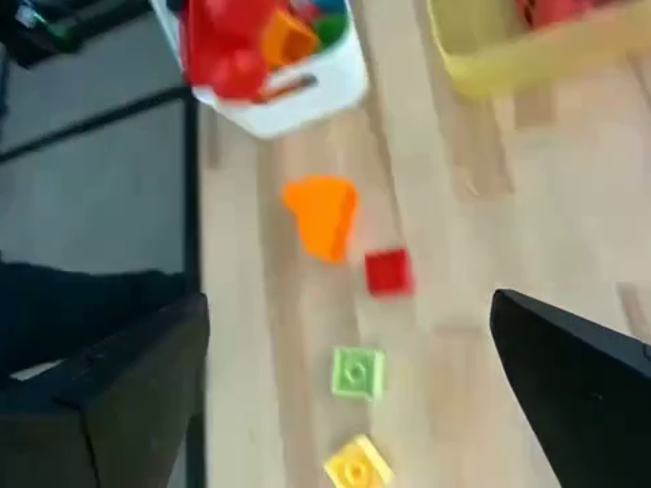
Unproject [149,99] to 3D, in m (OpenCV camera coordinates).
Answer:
(-0.689, -0.567, 1.716)

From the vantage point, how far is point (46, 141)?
1.89 meters

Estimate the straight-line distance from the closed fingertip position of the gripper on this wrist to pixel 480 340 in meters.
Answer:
0.23

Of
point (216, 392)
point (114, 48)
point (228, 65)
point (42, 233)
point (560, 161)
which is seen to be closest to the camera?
point (228, 65)

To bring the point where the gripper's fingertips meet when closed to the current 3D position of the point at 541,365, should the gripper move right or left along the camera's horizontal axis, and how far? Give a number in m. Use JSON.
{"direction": "right", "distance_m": 0.034}

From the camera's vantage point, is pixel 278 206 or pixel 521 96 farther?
pixel 278 206

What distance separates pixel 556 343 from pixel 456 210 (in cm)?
26.4

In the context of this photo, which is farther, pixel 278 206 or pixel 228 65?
pixel 278 206

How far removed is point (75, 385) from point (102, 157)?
190.5 centimetres

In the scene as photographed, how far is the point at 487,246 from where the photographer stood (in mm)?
323

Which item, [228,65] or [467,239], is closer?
[228,65]

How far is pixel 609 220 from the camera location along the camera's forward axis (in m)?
0.30

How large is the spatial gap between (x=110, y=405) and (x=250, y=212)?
0.35 meters

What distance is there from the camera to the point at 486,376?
302 mm

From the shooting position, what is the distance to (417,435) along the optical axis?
30.7cm

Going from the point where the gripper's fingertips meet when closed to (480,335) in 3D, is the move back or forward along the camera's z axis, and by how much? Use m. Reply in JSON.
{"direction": "forward", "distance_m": 0.200}

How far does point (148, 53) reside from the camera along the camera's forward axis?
5.849 feet

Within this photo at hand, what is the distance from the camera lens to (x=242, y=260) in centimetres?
39.3

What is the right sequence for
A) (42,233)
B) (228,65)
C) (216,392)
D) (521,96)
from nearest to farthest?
(228,65) → (521,96) → (216,392) → (42,233)

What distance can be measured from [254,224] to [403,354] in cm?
17.3

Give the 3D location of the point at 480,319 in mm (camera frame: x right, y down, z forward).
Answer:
(109, 53, 312)

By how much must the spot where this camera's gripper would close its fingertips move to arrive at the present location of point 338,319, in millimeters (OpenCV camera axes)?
(1, 41, 239)

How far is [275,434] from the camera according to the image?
0.34 meters

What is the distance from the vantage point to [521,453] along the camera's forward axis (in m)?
0.28

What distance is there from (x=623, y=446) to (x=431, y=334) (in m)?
0.26

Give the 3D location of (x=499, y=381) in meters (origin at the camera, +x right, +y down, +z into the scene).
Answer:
(0.117, 0.092, 0.298)

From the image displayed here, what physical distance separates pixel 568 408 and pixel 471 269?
25.0 centimetres
